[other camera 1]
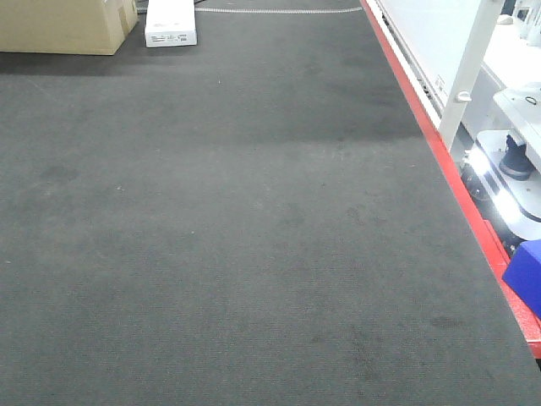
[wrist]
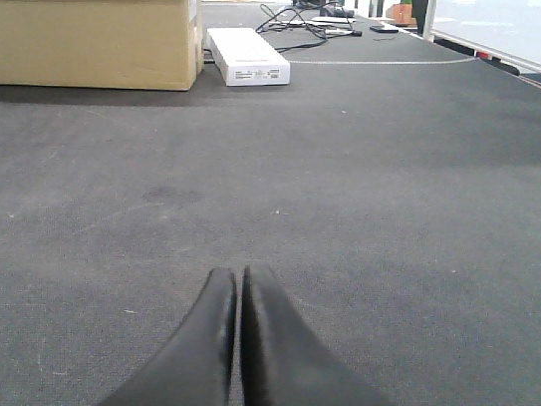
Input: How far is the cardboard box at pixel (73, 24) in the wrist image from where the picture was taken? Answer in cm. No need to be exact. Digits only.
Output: 93
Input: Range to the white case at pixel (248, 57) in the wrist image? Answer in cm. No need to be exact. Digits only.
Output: 112
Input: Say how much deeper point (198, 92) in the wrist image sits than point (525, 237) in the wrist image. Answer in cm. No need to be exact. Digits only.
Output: 50
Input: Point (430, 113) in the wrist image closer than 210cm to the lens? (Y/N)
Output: Y.
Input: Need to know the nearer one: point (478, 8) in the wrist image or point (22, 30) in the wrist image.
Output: point (22, 30) in the wrist image
